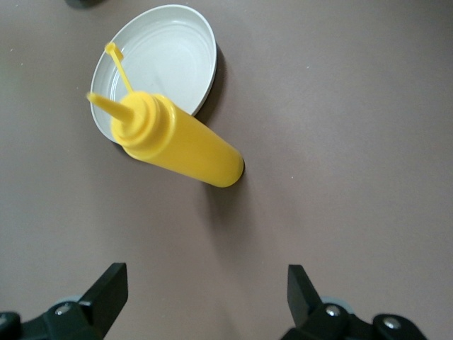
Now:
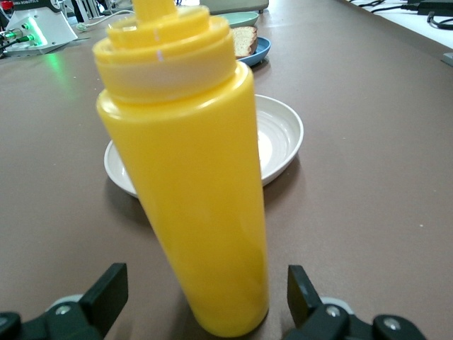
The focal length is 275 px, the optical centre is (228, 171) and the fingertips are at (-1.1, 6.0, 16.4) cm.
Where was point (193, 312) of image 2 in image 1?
[211, 184]
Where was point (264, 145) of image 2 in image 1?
[193, 53]
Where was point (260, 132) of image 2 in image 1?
[184, 40]
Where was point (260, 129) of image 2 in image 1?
[181, 36]
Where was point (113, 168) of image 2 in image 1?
[102, 125]
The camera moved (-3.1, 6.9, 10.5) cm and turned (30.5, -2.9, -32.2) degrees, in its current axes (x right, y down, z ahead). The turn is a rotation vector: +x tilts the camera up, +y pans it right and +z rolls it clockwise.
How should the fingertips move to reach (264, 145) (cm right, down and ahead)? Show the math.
Match in image 1: (193, 53)
Lens distortion: small
With the camera's turn undone = (193, 53) rotated by (-30.5, 2.9, 32.2) degrees = (233, 202)
Disparity in y = 202 - 145 = 57 px
Pixels from centre = 202 - 171 = 31 px
Depth = (focal length * move down - pixels from centre * move ahead) / disparity = (275 * 6.9 - 31 * 10.5) / 57 = (1897.5 - 325.5) / 57 = 1572 / 57 = 27.6 cm
Right of the camera = (x - centre x) * depth / focal length = (264 - 228) * 27.6 / 275 = 3.6 cm
Down from the camera = (y - centre y) * depth / focal length = (145 - 171) * 27.6 / 275 = -2.6 cm
From the fingertips = (right, down, depth) - fingertips = (3.6, -2.6, 27.6) - (-1.1, 6.0, 16.4) = (4.7, -8.6, 11.2) cm
Between the fingers? no
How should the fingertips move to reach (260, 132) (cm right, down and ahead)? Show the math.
Match in image 1: (184, 40)
Lens distortion: small
With the camera's turn undone = (184, 40) rotated by (-30.5, 2.9, 32.2) degrees = (232, 189)
Disparity in y = 189 - 132 = 57 px
Pixels from centre = 189 - 171 = 18 px
Depth = (focal length * move down - pixels from centre * move ahead) / disparity = (275 * 6.9 - 18 * 10.5) / 57 = (1897.5 - 189) / 57 = 1708.5 / 57 = 30.0 cm
Right of the camera = (x - centre x) * depth / focal length = (260 - 228) * 30.0 / 275 = 3.5 cm
Down from the camera = (y - centre y) * depth / focal length = (132 - 171) * 30.0 / 275 = -4.3 cm
From the fingertips = (right, down, depth) - fingertips = (3.5, -4.3, 30.0) - (-1.1, 6.0, 16.4) = (4.6, -10.3, 13.6) cm
Between the fingers? no
